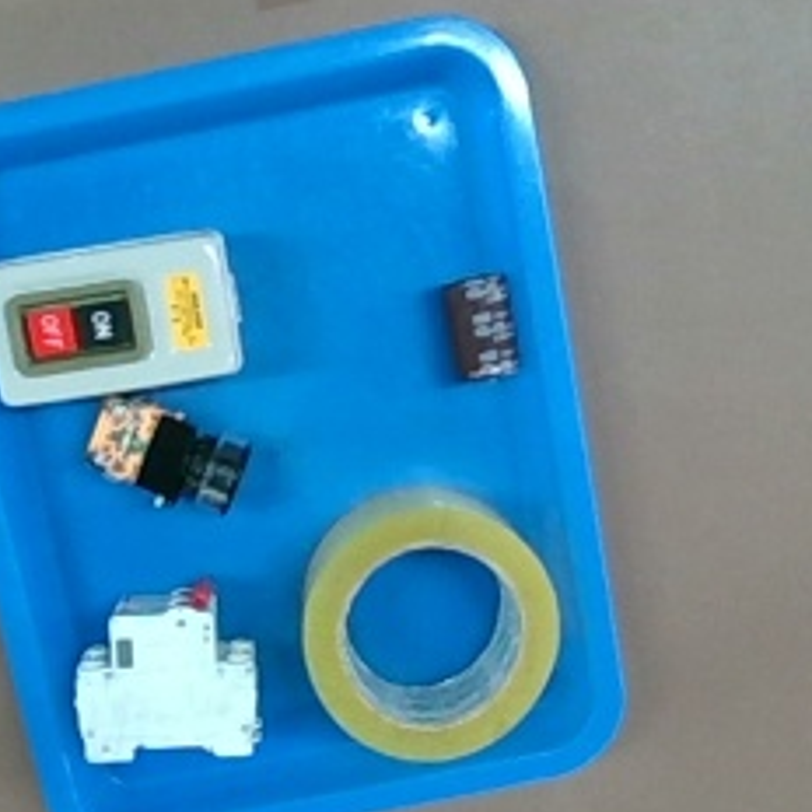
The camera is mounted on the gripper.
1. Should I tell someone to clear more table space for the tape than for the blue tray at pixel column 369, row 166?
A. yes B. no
B
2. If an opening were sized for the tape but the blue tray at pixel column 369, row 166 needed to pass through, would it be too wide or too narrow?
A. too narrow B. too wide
A
